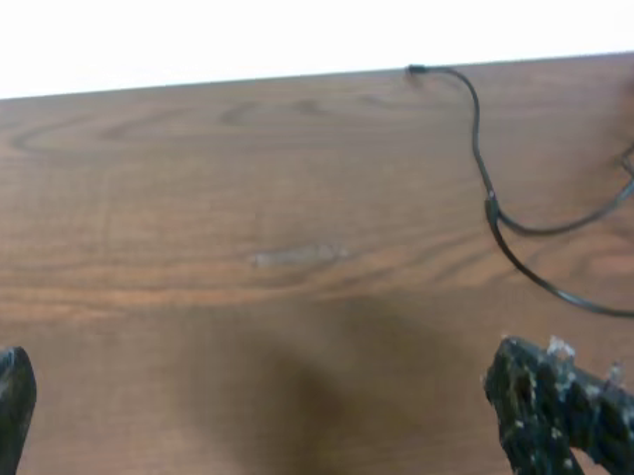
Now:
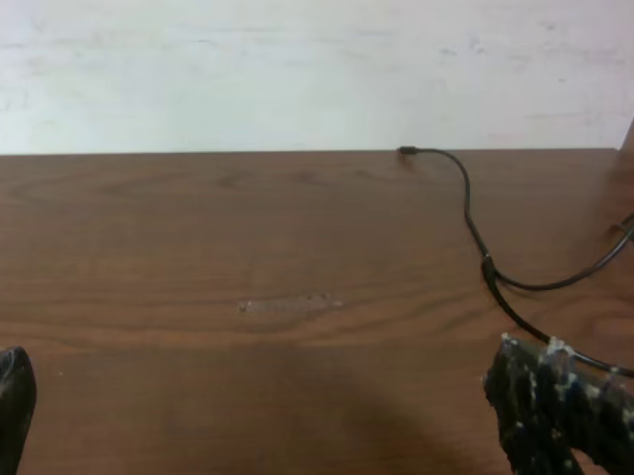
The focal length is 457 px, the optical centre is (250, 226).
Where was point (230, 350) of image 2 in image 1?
[245, 307]
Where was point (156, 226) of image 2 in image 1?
[163, 174]
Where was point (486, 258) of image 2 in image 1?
[490, 197]
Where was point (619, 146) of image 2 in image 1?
out of view
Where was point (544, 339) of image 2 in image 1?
[540, 282]
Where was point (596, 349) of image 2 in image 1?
[588, 289]
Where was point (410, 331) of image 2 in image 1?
[413, 279]
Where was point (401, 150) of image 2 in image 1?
[410, 69]
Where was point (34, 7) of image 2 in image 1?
out of view
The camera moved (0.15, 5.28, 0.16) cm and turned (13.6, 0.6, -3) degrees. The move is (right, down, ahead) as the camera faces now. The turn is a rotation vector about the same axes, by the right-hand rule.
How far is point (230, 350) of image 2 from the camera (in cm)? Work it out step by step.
Match in image 1: (245, 307)
Lens distortion: small
Corrected for the turn = (245, 307) rotated by (-13.6, -0.6, 3) degrees = (232, 426)
Shift in y = 426 - 350 = 76 px
Pixels from centre = 426 - 226 = 200 px
Depth = (focal length * move down - pixels from centre * move ahead) / shift = (457 * 5.28 - 200 * 0.16) / 76 = (2412.96 - 32) / 76 = 2380.96 / 76 = 31.3 cm
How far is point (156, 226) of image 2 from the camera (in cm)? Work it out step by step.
Match in image 1: (163, 174)
Lens distortion: small
Corrected for the turn = (163, 174) rotated by (-13.6, -0.6, 3) degrees = (158, 278)
Shift in y = 278 - 226 = 52 px
Pixels from centre = 278 - 226 = 52 px
Depth = (focal length * move down - pixels from centre * move ahead) / shift = (457 * 5.28 - 52 * 0.16) / 52 = (2412.96 - 8.32) / 52 = 2404.64 / 52 = 46.2 cm
